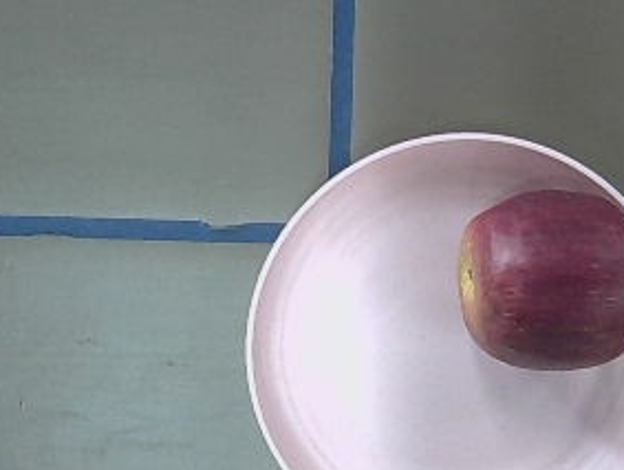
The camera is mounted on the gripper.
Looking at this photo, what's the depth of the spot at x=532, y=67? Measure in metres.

0.47 m

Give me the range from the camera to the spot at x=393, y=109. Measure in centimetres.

48 cm

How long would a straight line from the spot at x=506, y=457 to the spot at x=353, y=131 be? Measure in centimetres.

17 cm

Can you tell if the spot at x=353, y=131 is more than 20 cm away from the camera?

yes

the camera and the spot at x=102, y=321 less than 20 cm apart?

no

